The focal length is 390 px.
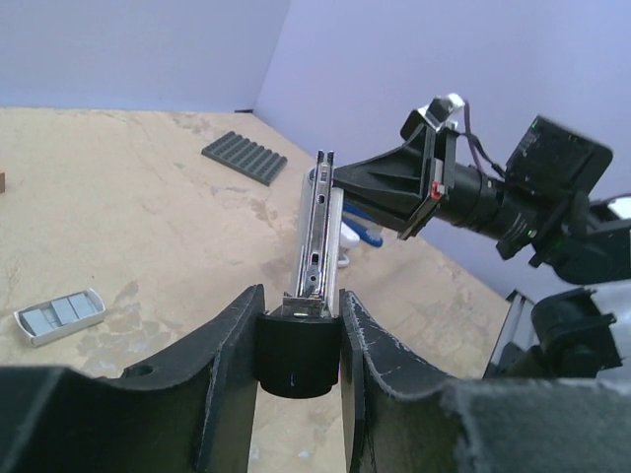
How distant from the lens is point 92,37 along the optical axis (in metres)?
0.57

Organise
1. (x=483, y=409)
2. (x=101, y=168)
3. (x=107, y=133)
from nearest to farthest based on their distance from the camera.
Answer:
(x=483, y=409) → (x=101, y=168) → (x=107, y=133)

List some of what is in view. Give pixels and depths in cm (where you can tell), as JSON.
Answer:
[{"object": "small grey block", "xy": [59, 315], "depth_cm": 30.5}, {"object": "silver rail", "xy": [317, 227]}]

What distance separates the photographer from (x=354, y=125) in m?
0.82

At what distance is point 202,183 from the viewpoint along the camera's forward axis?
1.895 feet

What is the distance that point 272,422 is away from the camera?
32.4 centimetres

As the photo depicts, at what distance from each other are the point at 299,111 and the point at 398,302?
0.54 metres

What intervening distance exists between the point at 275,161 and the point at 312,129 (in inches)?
7.57

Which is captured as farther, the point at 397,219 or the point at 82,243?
the point at 82,243

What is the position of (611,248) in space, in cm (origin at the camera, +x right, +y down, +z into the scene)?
(26.2, 0.8, 34.3)

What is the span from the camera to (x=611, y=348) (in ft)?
1.27

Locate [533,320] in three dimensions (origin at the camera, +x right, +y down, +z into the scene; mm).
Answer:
(252, 96, 453)

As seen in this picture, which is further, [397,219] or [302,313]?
[397,219]

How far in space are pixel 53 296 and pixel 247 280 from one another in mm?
191

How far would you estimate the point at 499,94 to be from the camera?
2.160ft

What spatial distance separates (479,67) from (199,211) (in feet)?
1.75

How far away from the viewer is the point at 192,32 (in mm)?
692

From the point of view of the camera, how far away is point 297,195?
2.219 feet
